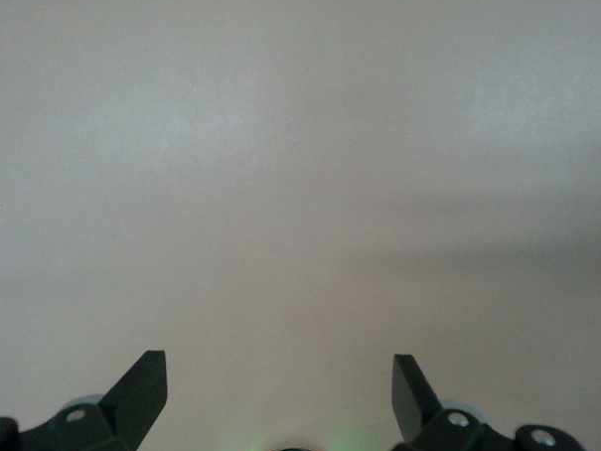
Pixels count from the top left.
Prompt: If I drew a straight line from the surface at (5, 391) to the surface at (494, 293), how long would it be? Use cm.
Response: about 87.2 centimeters

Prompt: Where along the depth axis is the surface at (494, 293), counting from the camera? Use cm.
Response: about 62.1 centimeters

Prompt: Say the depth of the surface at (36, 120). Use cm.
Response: about 60.8 centimeters

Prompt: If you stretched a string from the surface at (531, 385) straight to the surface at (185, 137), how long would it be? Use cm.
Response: about 70.8 centimeters

